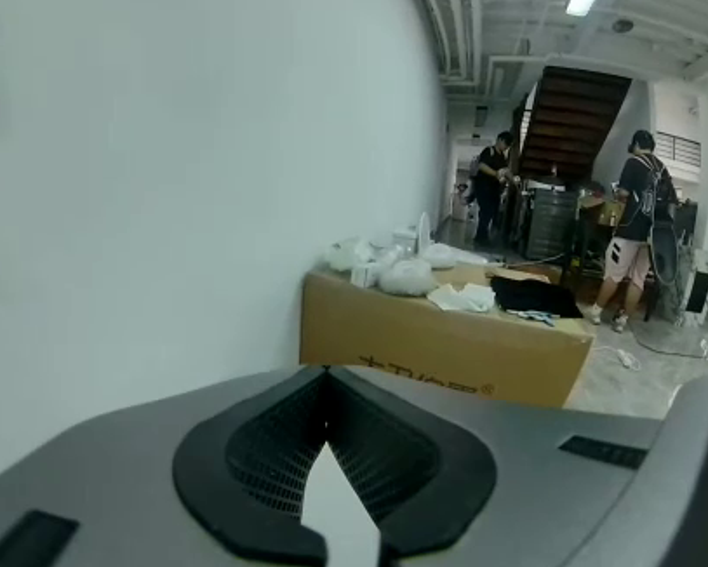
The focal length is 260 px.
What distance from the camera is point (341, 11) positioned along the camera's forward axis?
668 mm

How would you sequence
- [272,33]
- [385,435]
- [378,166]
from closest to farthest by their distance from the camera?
[385,435], [272,33], [378,166]

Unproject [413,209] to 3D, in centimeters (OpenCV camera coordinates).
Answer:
(53.6, -64.4, 225.0)

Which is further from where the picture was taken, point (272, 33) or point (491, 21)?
point (491, 21)

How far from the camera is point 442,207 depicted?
4.39m

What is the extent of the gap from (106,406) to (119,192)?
0.39m

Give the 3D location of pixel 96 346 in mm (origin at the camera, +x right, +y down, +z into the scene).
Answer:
(-417, 129, 322)

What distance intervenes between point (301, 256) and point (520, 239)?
3.44 m

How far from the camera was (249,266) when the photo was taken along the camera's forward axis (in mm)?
617

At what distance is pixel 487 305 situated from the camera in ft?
2.40

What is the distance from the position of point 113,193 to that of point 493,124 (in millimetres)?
5106

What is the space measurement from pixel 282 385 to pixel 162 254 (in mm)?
449

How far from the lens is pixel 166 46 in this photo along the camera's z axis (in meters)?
0.26

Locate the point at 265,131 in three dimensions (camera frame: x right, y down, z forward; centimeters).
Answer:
(-21.4, -36.8, 54.2)

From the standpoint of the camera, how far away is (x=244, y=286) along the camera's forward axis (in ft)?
2.02

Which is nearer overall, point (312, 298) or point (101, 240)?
point (101, 240)

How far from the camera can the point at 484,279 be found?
1.02 m

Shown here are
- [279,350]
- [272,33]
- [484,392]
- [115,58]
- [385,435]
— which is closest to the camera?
[385,435]

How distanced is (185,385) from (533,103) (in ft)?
16.41

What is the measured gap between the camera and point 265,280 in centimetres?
68.4

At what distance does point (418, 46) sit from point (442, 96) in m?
1.84

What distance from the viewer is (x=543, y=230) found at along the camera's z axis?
9.188 feet

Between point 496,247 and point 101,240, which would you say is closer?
point 101,240
